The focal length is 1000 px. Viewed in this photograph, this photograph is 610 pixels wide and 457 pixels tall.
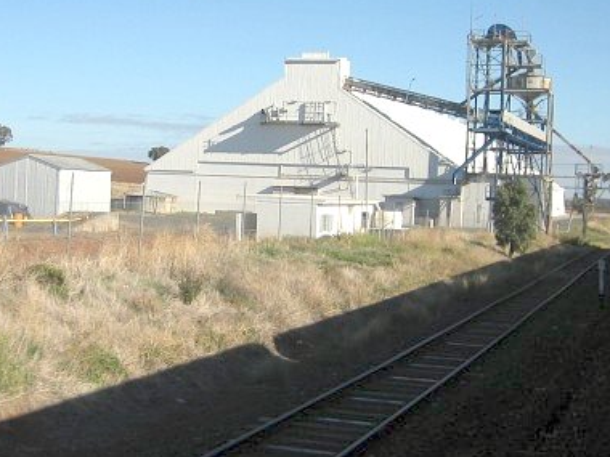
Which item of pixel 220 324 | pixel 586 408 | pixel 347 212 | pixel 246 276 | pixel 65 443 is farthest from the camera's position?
pixel 347 212

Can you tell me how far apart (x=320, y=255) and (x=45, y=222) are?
585 inches

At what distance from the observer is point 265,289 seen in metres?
20.9

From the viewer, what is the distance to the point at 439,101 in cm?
7533

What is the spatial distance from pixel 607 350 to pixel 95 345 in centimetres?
931

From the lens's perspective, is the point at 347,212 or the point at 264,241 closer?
the point at 264,241

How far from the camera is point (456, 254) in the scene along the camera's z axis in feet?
133

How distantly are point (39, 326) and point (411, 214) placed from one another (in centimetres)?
4876

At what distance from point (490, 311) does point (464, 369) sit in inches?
354

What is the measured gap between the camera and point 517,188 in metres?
47.0

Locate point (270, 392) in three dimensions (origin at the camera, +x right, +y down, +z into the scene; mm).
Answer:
(-503, 2354, 14452)

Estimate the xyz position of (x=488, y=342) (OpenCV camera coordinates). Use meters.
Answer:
(3.47, 2.16, 19.31)

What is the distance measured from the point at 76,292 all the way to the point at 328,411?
5.72 m

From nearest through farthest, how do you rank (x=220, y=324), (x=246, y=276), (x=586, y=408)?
(x=586, y=408) < (x=220, y=324) < (x=246, y=276)

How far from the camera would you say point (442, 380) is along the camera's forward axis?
14761mm

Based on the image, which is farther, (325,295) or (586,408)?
(325,295)

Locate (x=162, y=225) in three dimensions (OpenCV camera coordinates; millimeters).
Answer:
(-5913, -132, 41242)

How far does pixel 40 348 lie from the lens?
43.7ft

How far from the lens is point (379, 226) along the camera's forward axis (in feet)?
174

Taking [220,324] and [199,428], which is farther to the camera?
[220,324]

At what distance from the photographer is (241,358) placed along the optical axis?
653 inches

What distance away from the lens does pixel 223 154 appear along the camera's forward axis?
66.1m

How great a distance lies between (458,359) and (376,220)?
36.5 metres
